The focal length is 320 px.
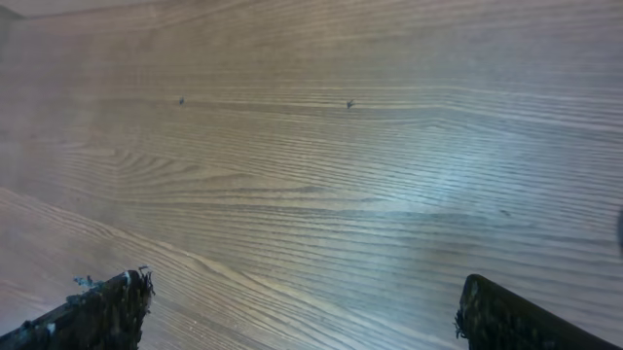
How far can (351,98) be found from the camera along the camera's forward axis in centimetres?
36.0

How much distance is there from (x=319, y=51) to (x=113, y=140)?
382mm

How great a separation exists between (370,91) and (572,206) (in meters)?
0.21

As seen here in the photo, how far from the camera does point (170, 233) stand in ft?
1.47

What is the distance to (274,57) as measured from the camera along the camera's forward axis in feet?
1.35

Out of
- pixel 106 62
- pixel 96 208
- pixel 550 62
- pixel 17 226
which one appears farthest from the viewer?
pixel 17 226

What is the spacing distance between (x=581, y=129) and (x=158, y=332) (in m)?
0.54

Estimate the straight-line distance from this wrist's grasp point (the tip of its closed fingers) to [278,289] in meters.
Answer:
0.29

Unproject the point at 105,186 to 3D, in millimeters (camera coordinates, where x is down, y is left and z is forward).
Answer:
(22, 338, 522)

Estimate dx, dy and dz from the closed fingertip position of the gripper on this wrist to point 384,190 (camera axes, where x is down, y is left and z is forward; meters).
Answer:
(-0.017, -0.079, 0.239)

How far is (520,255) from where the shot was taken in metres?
0.28

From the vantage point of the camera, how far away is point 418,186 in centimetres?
32.0

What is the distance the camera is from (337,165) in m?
0.36

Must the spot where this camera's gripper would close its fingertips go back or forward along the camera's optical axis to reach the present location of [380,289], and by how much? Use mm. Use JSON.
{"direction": "forward", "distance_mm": 228}

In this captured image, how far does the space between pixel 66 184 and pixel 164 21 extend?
34.0 cm

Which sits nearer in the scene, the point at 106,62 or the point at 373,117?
the point at 373,117

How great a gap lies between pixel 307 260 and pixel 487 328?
0.944ft

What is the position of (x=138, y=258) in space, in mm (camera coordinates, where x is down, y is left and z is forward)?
(127, 254, 470)

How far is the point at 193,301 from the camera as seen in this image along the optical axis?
41.8 centimetres

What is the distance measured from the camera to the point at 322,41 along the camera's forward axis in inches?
15.17

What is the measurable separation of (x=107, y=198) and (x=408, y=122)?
0.48 m

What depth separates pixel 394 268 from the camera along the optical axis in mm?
319

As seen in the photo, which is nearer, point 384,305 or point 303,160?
point 384,305

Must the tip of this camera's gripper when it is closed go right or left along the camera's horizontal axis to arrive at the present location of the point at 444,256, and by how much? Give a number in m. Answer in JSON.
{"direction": "right", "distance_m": 0.130}

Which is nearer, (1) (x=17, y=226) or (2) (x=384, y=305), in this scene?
(2) (x=384, y=305)

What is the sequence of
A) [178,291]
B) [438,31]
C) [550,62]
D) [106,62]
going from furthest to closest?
[106,62], [178,291], [438,31], [550,62]

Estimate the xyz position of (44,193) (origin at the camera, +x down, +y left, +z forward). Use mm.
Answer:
(39, 502, 593)
